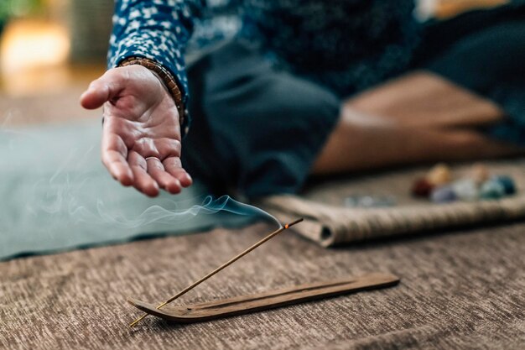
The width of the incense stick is 0.3 cm.
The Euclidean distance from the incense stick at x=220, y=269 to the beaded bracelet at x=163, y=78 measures 18.1 cm.
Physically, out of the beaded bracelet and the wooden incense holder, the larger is the wooden incense holder.
